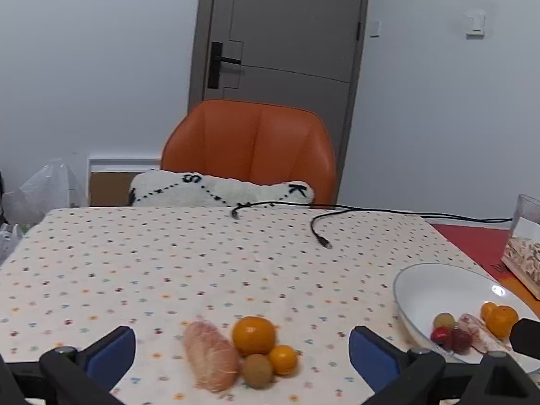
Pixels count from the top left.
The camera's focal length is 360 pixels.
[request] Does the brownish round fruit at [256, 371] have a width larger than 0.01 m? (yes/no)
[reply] Yes
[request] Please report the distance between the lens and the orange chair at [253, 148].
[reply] It's roughly 97.4 cm from the lens.
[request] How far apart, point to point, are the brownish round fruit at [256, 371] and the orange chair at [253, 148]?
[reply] My estimate is 80.8 cm.
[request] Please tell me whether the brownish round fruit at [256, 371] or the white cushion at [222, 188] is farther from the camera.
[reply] The white cushion, it's more distant.
